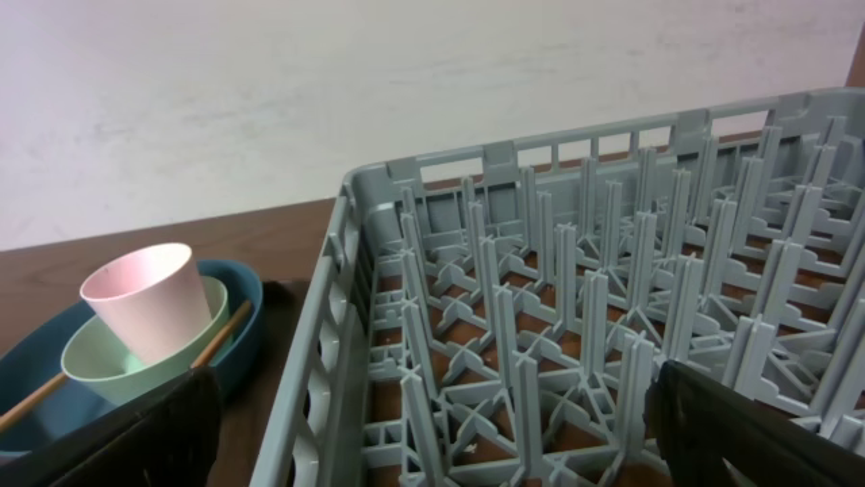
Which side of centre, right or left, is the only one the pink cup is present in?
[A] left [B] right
A
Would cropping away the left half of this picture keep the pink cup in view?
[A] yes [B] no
B
